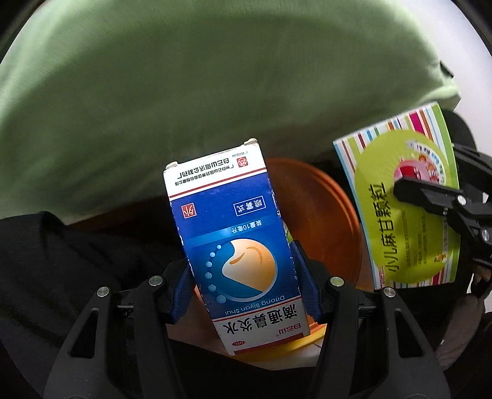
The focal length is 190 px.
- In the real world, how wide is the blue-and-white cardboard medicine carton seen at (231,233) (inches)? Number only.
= 2.0
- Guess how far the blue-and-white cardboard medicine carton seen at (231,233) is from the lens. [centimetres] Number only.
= 9.1
